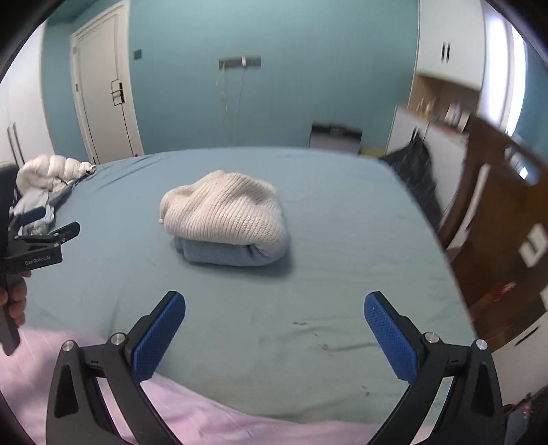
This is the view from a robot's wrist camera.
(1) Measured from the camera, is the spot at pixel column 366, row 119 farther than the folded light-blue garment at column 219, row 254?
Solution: Yes
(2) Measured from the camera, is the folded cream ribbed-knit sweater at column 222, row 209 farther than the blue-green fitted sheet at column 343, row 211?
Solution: No
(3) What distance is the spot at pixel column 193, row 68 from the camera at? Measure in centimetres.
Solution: 128.5 centimetres
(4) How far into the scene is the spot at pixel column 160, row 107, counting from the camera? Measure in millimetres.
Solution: 1505 millimetres
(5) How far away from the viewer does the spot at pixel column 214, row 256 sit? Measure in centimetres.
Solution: 43.2 centimetres
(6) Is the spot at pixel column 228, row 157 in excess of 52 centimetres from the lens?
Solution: Yes
